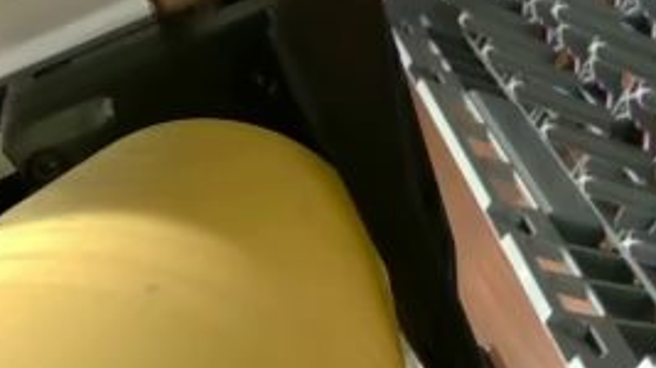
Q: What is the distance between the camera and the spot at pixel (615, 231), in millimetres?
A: Close to 465 mm.
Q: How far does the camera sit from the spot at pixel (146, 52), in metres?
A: 0.145 m from the camera.
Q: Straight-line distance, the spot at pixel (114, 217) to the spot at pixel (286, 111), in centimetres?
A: The distance is about 5.9 cm.
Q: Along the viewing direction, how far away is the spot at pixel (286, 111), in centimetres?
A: I'd estimate 14.7 cm.
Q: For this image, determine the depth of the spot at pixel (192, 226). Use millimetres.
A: Estimated at 92 mm.
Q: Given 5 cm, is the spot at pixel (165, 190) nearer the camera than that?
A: no
